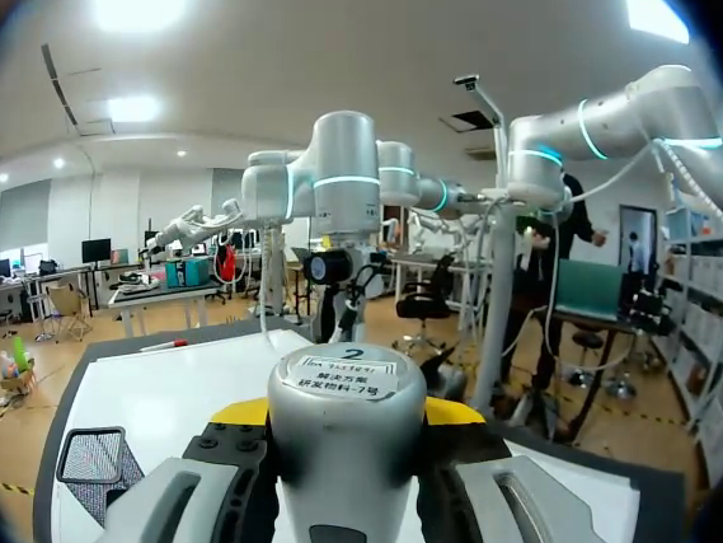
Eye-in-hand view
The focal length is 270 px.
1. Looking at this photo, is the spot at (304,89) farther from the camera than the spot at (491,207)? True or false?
true
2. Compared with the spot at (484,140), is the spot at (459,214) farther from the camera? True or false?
false
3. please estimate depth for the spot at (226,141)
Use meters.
Somewhere near 3.39m.
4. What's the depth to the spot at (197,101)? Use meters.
Roughly 2.16m from the viewpoint.
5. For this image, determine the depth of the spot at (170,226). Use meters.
It's about 1.32m away.
